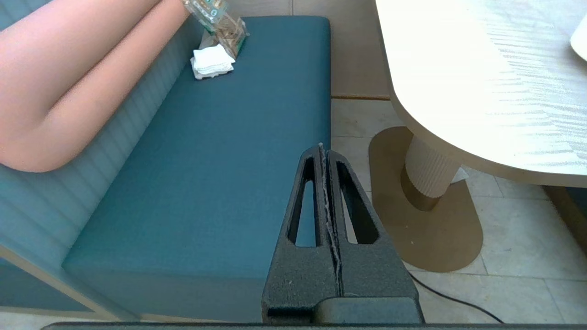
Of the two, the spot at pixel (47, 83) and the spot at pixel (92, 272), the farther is the spot at pixel (92, 272).
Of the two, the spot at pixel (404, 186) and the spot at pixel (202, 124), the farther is the spot at pixel (404, 186).
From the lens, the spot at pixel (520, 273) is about 1.009 m away.
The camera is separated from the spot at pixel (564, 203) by 1.160 m.
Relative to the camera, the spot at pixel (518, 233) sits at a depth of 1.105 m.
